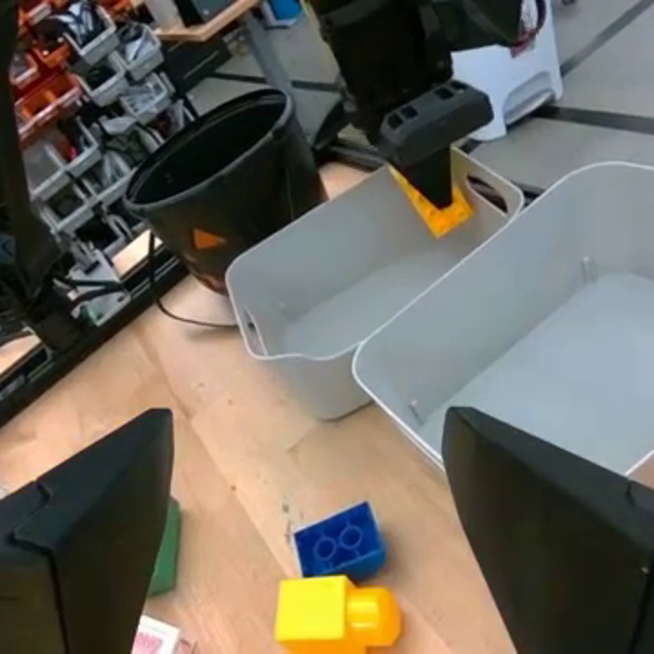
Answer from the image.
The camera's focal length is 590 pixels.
Relative to the claw's center line in the wrist camera, how far up or down is the yellow block at (338, 618)? Roughly is fine.
=> 174 millimetres down relative to the gripper axis.
How far do I shift left or right to line up with the yellow block at (338, 618)? Roughly is fine.
=> I'd say 32 millimetres to the right.
Give the horizontal offset in the image from the fingertips to the white bin at (624, 327). Roughly is fine.
=> 209 millimetres to the right, more or less.
How far forward must the end effector still travel before its fingertips draw even with the yellow block at (338, 618)? Roughly is fine.
=> Looks like 121 millimetres.
